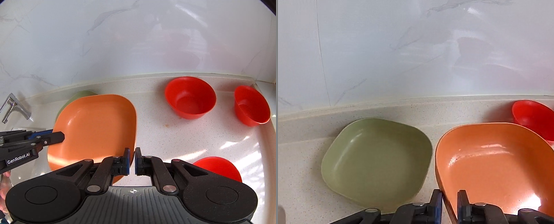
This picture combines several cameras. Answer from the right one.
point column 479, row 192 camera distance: 16.7 centimeters
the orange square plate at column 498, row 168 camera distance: 18.7 centimeters
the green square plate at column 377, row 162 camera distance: 29.7 centimeters
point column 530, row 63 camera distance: 36.2 centimeters
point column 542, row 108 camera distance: 36.4 centimeters
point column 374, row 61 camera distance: 31.3 centimeters
